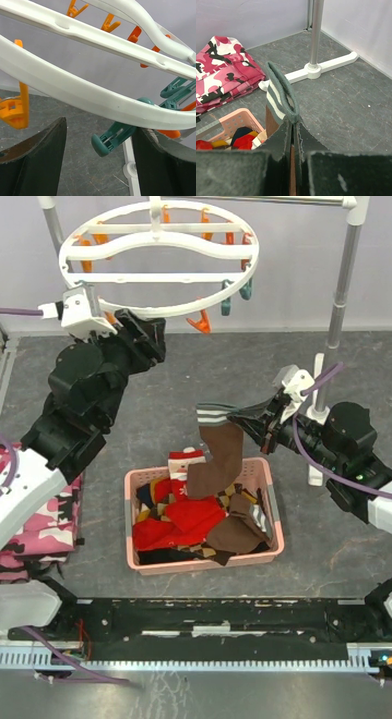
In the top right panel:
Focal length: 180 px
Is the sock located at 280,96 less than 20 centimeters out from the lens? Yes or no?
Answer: yes
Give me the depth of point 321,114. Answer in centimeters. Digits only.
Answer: 49.5
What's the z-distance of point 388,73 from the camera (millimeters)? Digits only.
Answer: 603
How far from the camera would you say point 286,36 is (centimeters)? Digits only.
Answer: 86.3
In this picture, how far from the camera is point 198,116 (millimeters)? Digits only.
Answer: 495
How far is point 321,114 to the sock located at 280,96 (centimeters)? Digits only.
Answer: 36.8
